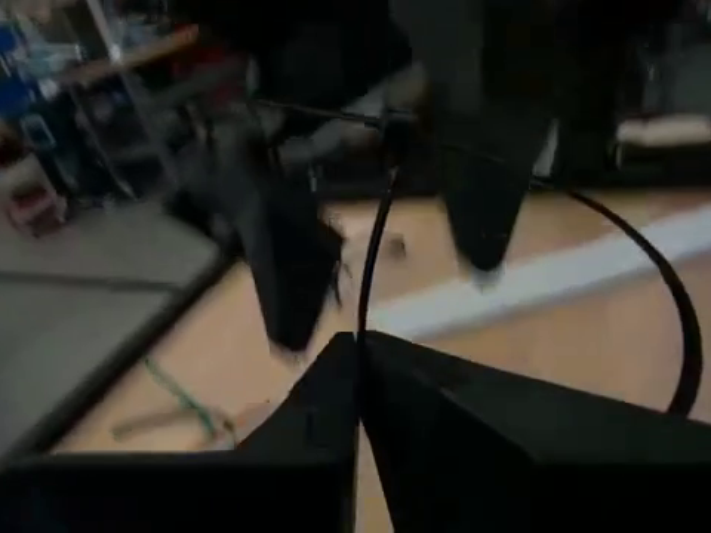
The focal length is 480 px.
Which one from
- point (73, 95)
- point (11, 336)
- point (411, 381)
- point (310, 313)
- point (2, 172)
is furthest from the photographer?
point (2, 172)

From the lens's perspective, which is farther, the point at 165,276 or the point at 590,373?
the point at 165,276

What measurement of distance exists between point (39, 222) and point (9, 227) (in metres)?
0.588

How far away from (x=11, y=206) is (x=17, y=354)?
1958mm

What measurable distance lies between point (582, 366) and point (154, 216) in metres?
3.274

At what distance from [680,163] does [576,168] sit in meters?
0.089

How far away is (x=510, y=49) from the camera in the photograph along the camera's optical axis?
13.2 centimetres

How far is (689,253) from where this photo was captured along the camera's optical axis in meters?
0.391

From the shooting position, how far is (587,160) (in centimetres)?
51.3

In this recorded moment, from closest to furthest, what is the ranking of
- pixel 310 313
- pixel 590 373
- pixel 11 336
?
pixel 310 313 < pixel 590 373 < pixel 11 336

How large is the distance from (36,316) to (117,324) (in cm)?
64.4

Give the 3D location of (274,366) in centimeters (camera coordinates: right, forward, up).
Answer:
(-6.8, 39.7, -8.4)

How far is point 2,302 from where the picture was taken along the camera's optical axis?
8.587ft

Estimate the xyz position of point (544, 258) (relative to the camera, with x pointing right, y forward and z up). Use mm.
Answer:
(163, 428, 7)

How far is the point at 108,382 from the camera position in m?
0.419

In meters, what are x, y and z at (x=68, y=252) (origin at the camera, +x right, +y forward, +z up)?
(-1.890, 3.017, 0.093)

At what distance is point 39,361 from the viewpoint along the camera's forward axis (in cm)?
200.0

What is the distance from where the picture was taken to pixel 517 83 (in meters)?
0.135

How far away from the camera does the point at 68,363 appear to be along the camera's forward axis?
1933 mm

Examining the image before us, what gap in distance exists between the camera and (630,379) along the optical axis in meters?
0.311

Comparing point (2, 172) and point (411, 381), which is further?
point (2, 172)

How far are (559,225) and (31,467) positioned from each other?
49.6cm

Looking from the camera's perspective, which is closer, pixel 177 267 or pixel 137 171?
pixel 177 267
